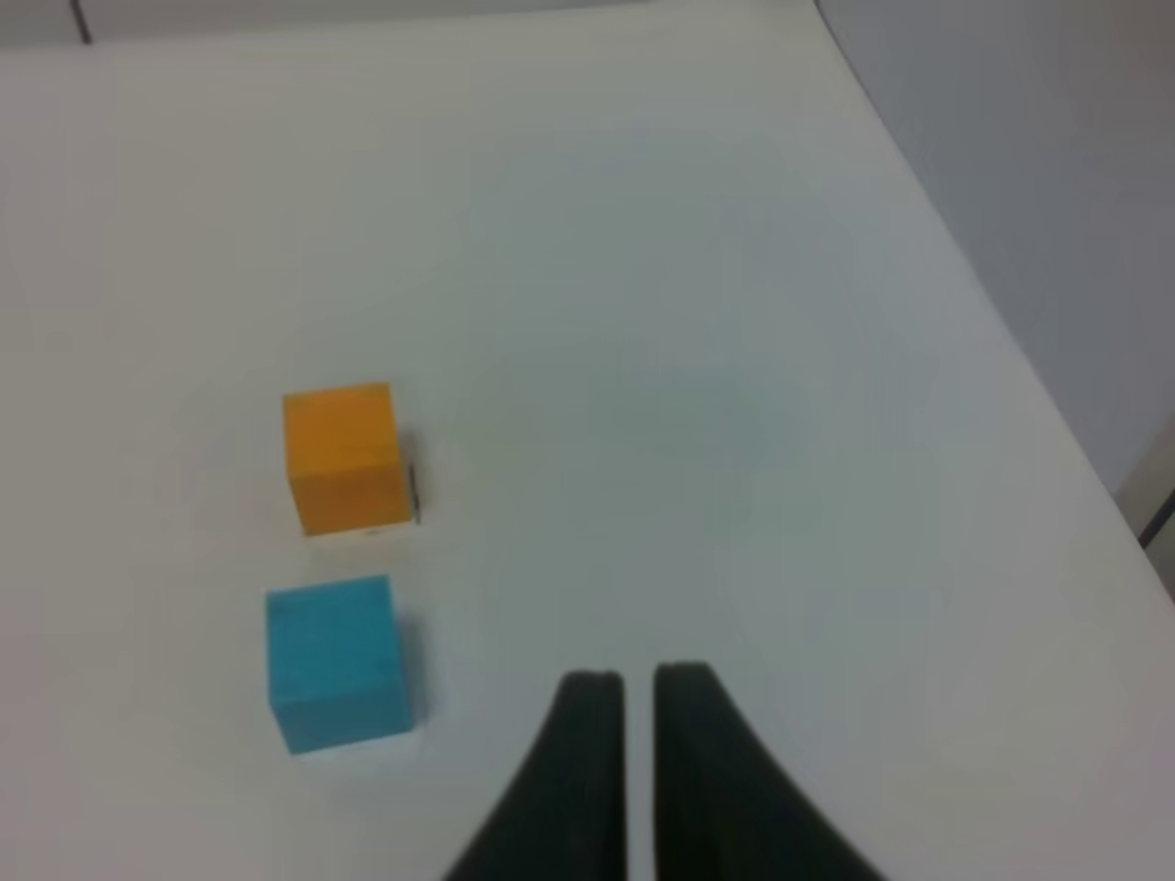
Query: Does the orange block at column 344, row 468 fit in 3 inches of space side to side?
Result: Yes.
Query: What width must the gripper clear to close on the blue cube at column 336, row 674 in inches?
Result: Approx. 1.6 inches.
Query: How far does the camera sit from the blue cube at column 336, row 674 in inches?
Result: Approx. 14.1 inches.
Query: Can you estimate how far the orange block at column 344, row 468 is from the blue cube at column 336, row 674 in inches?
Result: Approx. 3.3 inches.
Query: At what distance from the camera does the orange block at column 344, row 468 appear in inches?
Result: Approx. 16.1 inches.
